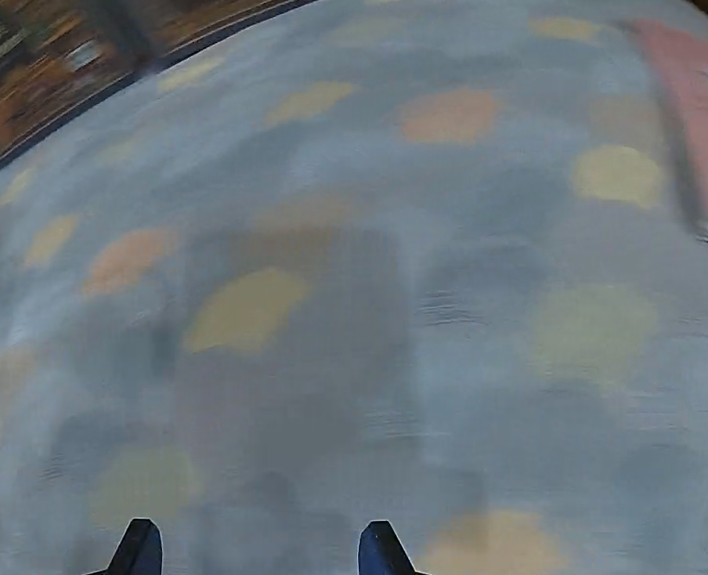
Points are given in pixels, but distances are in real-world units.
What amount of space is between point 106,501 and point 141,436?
0.03m

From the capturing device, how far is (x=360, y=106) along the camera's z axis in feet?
0.90

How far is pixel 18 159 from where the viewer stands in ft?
1.34

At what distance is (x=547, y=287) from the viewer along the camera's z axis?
0.19m

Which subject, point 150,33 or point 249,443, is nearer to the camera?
point 249,443

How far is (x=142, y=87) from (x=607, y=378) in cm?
42.0

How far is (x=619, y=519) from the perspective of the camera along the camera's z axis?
13.4cm

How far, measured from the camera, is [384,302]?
7.82 inches

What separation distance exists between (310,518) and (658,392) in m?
0.14

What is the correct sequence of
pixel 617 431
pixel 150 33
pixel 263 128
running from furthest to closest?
pixel 150 33
pixel 263 128
pixel 617 431

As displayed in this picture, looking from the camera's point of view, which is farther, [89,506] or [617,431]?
[89,506]

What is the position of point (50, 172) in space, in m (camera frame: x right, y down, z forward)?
(-0.255, -0.117, 0.358)

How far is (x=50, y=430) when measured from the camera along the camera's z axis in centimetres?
20.6

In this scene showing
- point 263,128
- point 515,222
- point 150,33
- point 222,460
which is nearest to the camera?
point 222,460

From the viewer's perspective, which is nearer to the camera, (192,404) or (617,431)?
(617,431)

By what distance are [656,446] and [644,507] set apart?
0.02 metres

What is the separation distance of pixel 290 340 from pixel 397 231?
0.07 meters

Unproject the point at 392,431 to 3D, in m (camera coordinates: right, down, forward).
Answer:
(0.015, 0.051, 0.170)

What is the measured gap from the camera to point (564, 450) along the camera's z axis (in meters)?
0.15

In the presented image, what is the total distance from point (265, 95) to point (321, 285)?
17.0cm

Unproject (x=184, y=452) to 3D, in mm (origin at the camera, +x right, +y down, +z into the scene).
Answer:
(-70, 68, 183)

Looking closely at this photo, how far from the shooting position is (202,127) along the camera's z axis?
0.31 meters

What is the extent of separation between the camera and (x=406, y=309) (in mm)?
195
